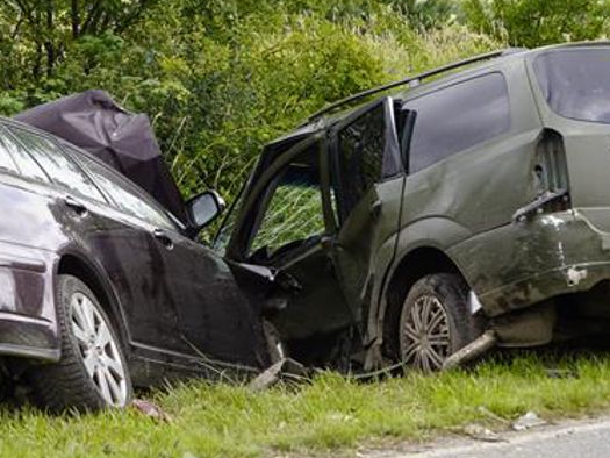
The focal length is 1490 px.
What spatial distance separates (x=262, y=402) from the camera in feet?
22.7

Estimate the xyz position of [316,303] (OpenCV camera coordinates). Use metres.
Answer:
(0.07, 0.47, 9.28)

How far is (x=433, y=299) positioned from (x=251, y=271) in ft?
7.08

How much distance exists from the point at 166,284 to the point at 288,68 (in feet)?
25.6

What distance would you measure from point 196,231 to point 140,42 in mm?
5646

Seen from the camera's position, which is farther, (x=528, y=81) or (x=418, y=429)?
(x=528, y=81)

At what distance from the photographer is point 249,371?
8.98m

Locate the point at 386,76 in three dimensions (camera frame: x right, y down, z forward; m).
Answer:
(0.89, -1.67, 16.39)

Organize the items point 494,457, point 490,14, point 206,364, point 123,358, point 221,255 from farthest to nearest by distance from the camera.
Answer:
point 490,14
point 221,255
point 206,364
point 123,358
point 494,457

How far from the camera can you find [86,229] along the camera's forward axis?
6.94 metres

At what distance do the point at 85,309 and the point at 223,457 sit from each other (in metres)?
1.18

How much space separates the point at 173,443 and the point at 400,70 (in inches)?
479

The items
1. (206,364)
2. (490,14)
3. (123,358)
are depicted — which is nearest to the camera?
(123,358)

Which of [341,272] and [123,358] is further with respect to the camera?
[341,272]

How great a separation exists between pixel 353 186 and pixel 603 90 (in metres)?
1.82

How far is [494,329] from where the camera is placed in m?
7.53

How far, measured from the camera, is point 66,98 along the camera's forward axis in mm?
11499

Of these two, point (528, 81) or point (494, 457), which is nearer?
point (494, 457)

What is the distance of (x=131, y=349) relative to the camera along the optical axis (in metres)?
7.12

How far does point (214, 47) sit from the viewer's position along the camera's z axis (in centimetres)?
1427

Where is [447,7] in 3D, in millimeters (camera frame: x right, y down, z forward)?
(3847, -5978, 40556)

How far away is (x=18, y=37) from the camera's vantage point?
14566 millimetres

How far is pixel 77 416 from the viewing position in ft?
20.1
